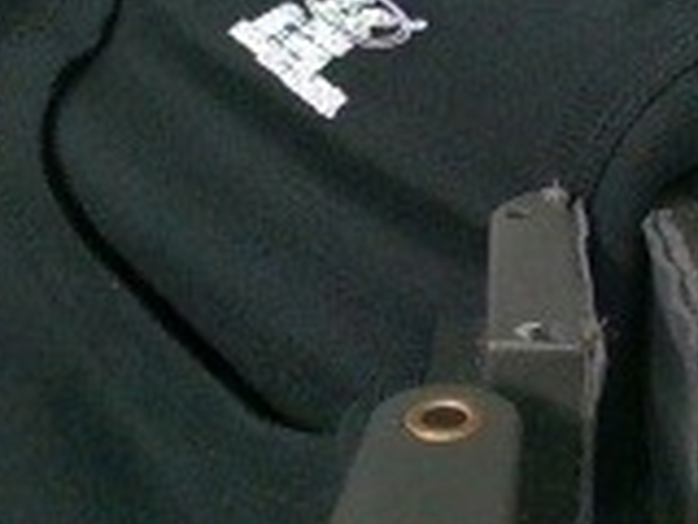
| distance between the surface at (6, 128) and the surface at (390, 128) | 94 mm |
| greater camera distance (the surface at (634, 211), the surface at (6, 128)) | the surface at (6, 128) |
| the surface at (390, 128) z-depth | 119 mm |
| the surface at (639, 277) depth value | 90 mm |
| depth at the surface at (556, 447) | 75 mm |
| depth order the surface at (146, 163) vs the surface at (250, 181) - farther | the surface at (146, 163) |
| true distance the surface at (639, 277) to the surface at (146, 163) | 102 mm |
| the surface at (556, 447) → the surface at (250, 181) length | 81 mm |
